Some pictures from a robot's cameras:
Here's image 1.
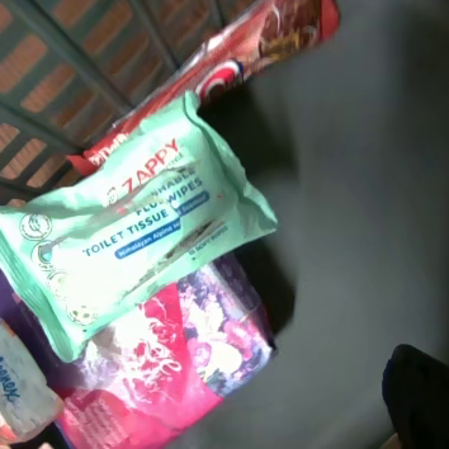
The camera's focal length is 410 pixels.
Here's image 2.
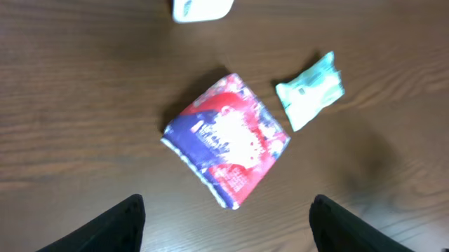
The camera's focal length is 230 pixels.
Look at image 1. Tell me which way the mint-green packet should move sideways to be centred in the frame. right
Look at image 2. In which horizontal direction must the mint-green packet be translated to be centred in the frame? left
